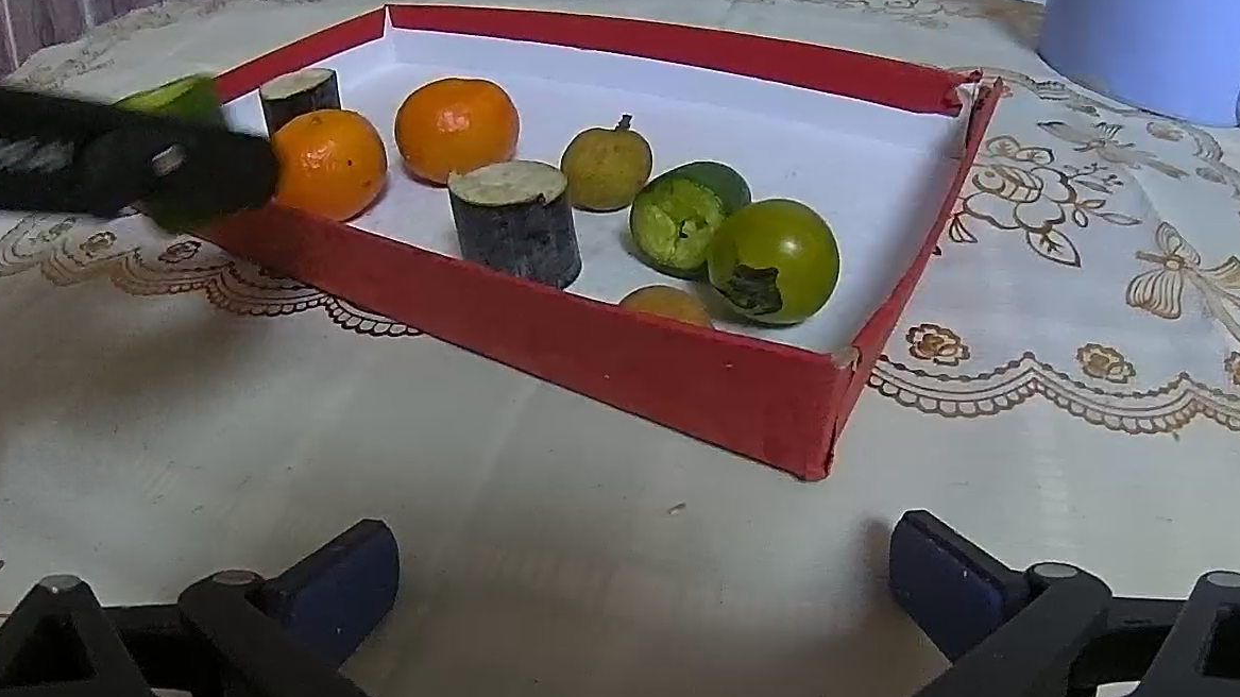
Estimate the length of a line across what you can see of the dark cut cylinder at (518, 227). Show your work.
True size ≈ 3.3 cm
Edge pixels: (458, 238), (573, 218)
Size in pixels = √((573 − 458)² + (238 − 218)²) = 117 px
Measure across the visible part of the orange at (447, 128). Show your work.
True size ≈ 4.5 cm
Edge pixels: (397, 147), (513, 104)
Size in pixels = √((513 − 397)² + (147 − 104)²) = 124 px
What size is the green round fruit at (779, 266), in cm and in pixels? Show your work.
True size ≈ 3.3 cm
Edge pixels: (736, 212), (816, 313)
Size in pixels = √((816 − 736)² + (313 − 212)²) = 129 px
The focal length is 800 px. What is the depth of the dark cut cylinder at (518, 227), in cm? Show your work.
Depth = focal length × true size ÷ size in pixels = 800 × 3.3 ÷ 117 = 22.6 cm
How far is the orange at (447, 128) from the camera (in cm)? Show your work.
Depth = focal length × true size ÷ size in pixels = 800 × 4.5 ÷ 124 = 29.0 cm
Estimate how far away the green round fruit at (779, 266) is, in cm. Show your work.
Depth = focal length × true size ÷ size in pixels = 800 × 3.3 ÷ 129 = 20.5 cm
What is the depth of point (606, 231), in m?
0.256
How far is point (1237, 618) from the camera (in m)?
0.070
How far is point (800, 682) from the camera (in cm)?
13.4
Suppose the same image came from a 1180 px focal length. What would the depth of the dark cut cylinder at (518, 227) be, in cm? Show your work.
Depth = focal length × true size ÷ size in pixels = 1180 × 3.3 ÷ 117 = 33.3 cm
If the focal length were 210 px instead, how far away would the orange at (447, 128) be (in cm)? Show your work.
Depth = focal length × true size ÷ size in pixels = 210 × 4.5 ÷ 124 = 7.6 cm
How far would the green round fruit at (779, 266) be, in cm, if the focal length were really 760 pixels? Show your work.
Depth = focal length × true size ÷ size in pixels = 760 × 3.3 ÷ 129 = 19.4 cm
